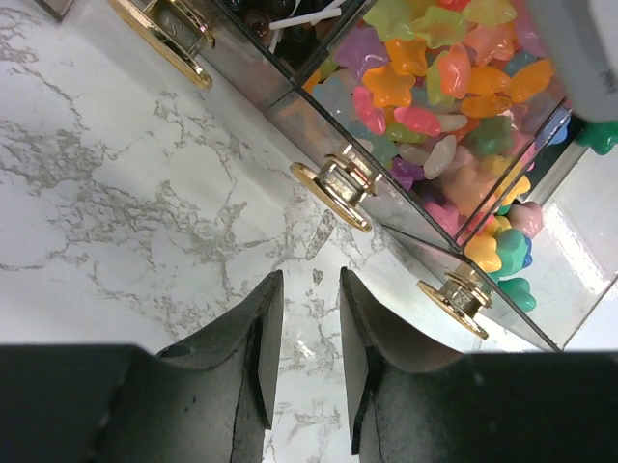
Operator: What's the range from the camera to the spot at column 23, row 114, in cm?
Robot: 14.6cm
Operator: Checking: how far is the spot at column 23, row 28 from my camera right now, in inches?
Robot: 5.5in
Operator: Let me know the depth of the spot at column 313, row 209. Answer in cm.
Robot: 18.5cm
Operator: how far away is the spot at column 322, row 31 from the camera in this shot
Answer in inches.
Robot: 6.1in
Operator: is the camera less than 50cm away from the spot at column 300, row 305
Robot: yep
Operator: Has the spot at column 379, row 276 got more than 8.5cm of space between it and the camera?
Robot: yep
